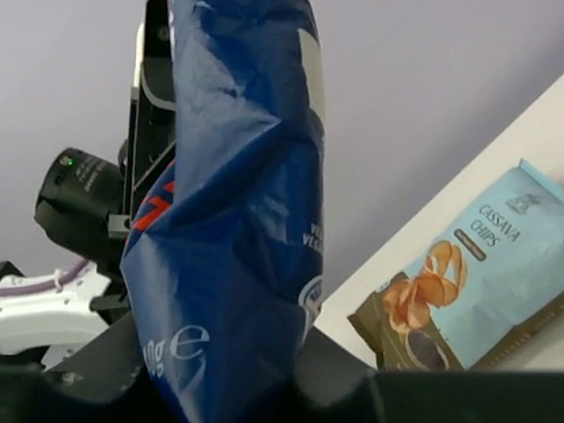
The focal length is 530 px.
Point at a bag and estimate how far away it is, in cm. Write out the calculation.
Pixel: (523, 250)
Endpoints: (452, 224), (536, 333)
Apparent size = √((536 - 452)² + (333 - 224)²) = 138 px
Physical size ≈ 12.9 cm
Distance = focal length · physical size / apparent size = 530 · 12.9 / 138 = 49.5 cm
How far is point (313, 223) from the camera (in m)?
0.080
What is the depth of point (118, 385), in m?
0.070
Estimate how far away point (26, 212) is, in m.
0.772
